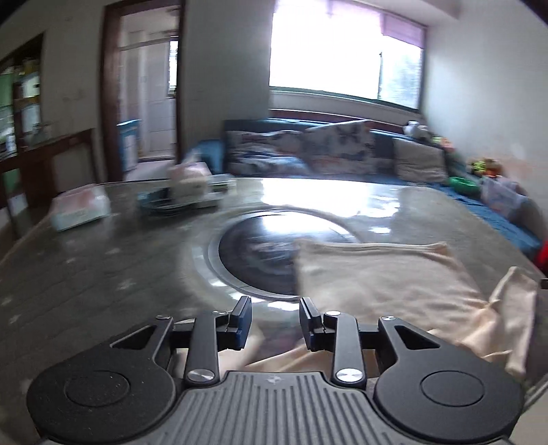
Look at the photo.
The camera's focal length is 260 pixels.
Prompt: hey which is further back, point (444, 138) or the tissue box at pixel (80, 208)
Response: point (444, 138)

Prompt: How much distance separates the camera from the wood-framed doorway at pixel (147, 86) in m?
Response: 3.30

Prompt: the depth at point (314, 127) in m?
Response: 1.95

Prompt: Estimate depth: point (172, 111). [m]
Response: 3.51

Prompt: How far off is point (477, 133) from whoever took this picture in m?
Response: 1.82

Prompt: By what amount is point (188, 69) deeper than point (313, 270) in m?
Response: 1.35

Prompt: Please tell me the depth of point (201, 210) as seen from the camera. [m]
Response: 0.48

